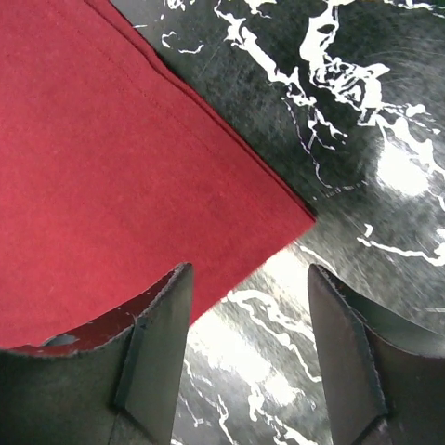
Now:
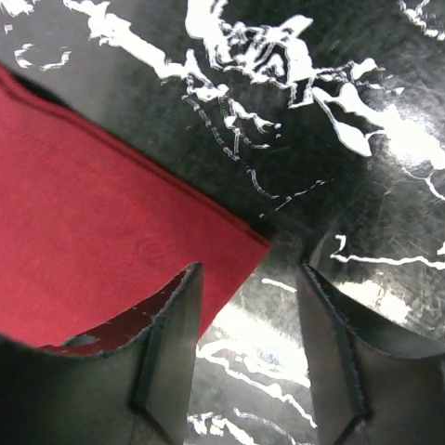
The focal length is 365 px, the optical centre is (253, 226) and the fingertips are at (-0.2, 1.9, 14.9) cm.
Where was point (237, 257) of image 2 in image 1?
[287, 225]
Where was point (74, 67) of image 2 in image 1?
[204, 57]
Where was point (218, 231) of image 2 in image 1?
[279, 203]
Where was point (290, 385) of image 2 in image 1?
[298, 336]
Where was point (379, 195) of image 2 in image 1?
[404, 201]
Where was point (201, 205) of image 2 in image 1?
[271, 181]
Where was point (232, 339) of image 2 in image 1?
[263, 290]
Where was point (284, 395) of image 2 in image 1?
[291, 344]
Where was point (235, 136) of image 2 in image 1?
[312, 135]
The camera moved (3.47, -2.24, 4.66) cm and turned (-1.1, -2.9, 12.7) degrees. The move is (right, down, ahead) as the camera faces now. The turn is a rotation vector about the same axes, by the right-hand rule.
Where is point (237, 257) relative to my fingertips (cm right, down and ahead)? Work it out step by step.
Match in image 1: (287, 225)
Lens distortion: small
Without the rotation = (287, 225) rotated by (1.1, 2.9, -12.7) degrees = (304, 208)
Shift in x = 304 - 237 = 67 px
Pixels from centre = 304 - 253 = 51 px
Depth = (focal length * move right - pixels from centre * move ahead) / shift = (365 * 3.47 - 51 * 4.66) / 67 = (1266.55 - 237.66) / 67 = 1028.89 / 67 = 15.4 cm
Right of the camera = (x - centre x) * depth / focal length = (237 - 253) * 15.4 / 365 = -0.7 cm
Down from the camera = (y - centre y) * depth / focal length = (257 - 226) * 15.4 / 365 = 1.3 cm
From the fingertips = (right, down, depth) - fingertips = (-0.7, 1.3, 15.4) - (-0.2, 1.9, 14.9) = (-0.5, -0.6, 0.5) cm
Between the fingers? maybe
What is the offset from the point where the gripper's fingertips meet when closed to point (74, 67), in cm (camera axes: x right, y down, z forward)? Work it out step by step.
Match in image 1: (204, 57)
Lens distortion: small
Without the rotation = (204, 57) rotated by (1.1, 2.9, -12.7) degrees = (186, 63)
Shift in x = 186 - 74 = 112 px
Pixels from centre = 186 - 253 = -67 px
Depth = (focal length * move right - pixels from centre * move ahead) / shift = (365 * 3.47 - (-67) * 4.66) / 112 = (1266.55 - (-312.22)) / 112 = 1578.77 / 112 = 14.1 cm
Right of the camera ~ -7.0 cm
Down from the camera ~ -6.3 cm
From the fingertips = (right, down, depth) - fingertips = (-7.0, -6.3, 14.1) - (-0.2, 1.9, 14.9) = (-6.8, -8.2, -0.8) cm
Between the fingers? no
